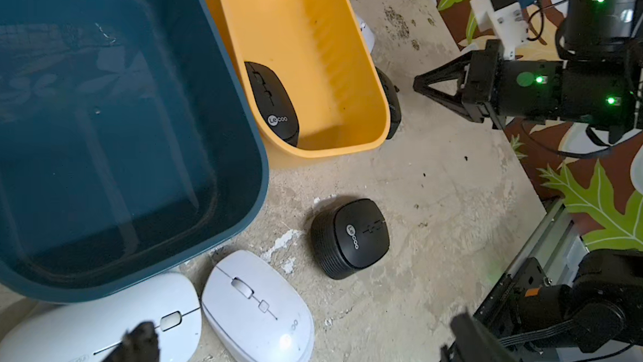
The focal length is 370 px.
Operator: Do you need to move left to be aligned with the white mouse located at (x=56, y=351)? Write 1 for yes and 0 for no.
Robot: 1
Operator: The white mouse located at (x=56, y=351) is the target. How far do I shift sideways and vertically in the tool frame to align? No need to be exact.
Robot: 5in left, 4in down
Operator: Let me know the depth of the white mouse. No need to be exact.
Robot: 8in
